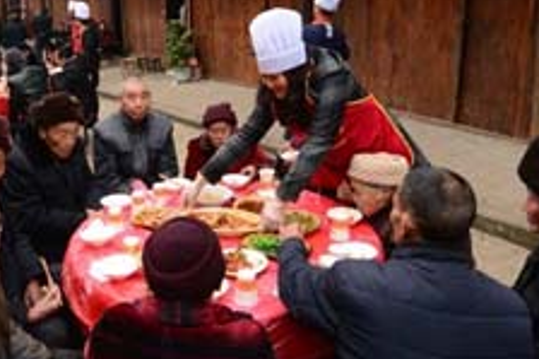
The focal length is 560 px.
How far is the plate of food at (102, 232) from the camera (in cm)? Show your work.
Endpoints: (79, 228), (117, 236)
Actual size ~ 22.4 cm
Apparent size = sqrt((117 - 79)**2 + (236 - 228)**2) = 39 px
Distance = focal length * actual size / apparent size = 560 * 22.4 / 39 = 321.6 cm
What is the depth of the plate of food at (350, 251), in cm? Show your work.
Endpoints: (328, 248), (378, 250)
Actual size ~ 26.3 cm
Apparent size = sqrt((378 - 328)**2 + (250 - 248)**2) = 50 px
Distance = focal length * actual size / apparent size = 560 * 26.3 / 50 = 294.6 cm
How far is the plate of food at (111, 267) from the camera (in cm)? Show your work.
Endpoints: (88, 271), (141, 263)
Actual size ~ 27.5 cm
Apparent size = sqrt((141 - 88)**2 + (271 - 263)**2) = 54 px
Distance = focal length * actual size / apparent size = 560 * 27.5 / 54 = 285.2 cm
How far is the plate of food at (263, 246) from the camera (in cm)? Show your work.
Endpoints: (243, 244), (279, 244)
Actual size ~ 19.4 cm
Apparent size = 279 - 243 = 36 px
Distance = focal length * actual size / apparent size = 560 * 19.4 / 36 = 301.8 cm
